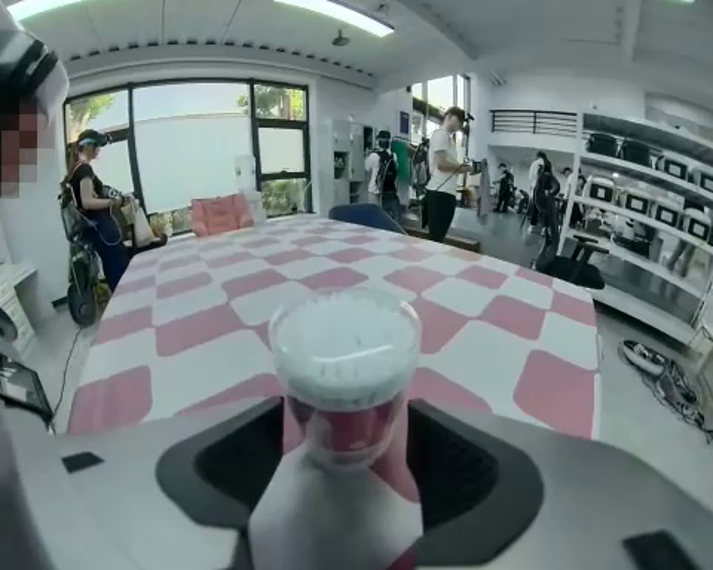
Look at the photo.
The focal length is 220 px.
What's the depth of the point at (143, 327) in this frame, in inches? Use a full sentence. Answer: In this image, the depth of the point at (143, 327) is roughly 7.4 inches.
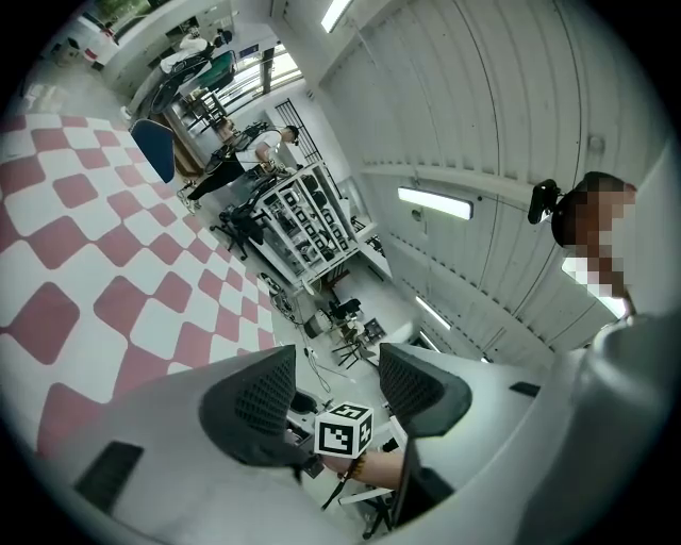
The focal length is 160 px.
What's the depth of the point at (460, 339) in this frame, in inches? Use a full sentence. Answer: In this image, the depth of the point at (460, 339) is roughly 143.4 inches.
